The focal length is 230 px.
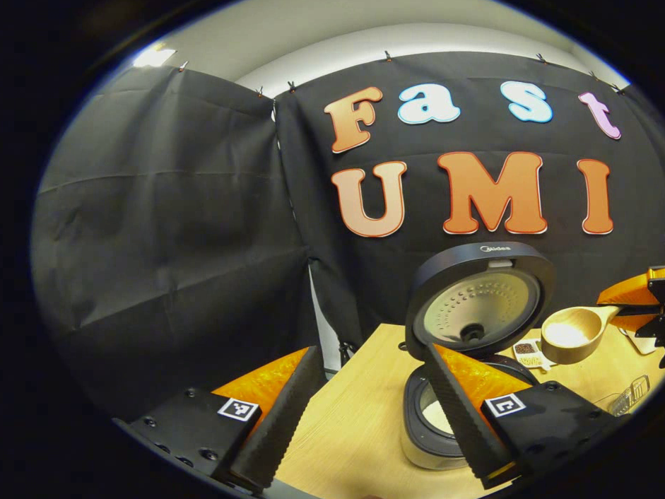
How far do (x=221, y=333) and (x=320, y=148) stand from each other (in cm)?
95.6

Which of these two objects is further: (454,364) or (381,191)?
(381,191)

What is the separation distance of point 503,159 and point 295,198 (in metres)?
0.905

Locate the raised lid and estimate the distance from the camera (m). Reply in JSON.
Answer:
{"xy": [481, 297], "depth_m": 0.258}

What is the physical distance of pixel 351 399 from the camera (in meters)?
0.413

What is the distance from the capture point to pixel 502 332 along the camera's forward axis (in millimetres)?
285

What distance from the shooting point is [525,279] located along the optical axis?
21.3 cm

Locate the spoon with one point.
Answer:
(573, 333)

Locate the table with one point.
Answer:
(350, 427)

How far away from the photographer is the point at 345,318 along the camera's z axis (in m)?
1.159

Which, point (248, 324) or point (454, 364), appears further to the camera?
point (248, 324)

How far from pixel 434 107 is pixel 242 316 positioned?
1118 millimetres

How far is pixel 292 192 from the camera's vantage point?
41.94 inches

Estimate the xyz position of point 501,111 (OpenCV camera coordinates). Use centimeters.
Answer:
(55.2, -55.8, 47.0)

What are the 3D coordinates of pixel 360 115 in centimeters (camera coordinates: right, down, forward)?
(9.5, -65.5, 80.9)

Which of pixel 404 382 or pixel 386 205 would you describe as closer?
pixel 404 382

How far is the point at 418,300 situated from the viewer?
26.3 cm

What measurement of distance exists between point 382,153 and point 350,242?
0.469 meters

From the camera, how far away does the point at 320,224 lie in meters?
1.066

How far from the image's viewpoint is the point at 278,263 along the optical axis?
3.096ft
